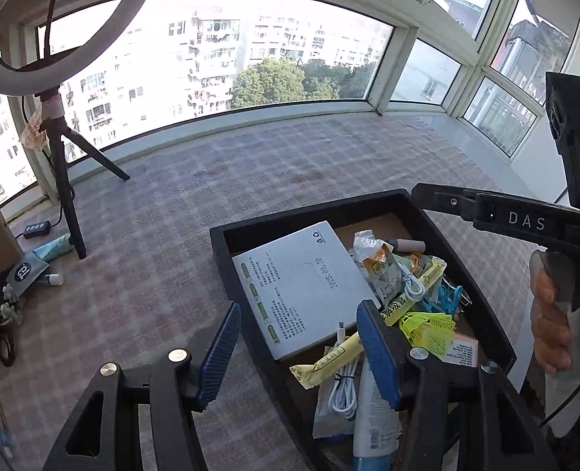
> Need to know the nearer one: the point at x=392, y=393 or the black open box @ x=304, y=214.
the point at x=392, y=393
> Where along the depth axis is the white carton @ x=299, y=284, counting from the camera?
It's about 10.0 in away.
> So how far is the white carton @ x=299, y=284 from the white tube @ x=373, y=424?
My estimate is 6.3 in.
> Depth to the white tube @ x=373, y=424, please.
Somewhere near 6.8 in.
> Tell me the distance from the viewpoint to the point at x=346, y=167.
18.9 in from the camera.
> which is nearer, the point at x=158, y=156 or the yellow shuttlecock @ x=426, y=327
The yellow shuttlecock @ x=426, y=327, by the look of it.
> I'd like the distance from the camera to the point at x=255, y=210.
14.5 in.
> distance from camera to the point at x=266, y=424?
Estimated at 7.9 in.
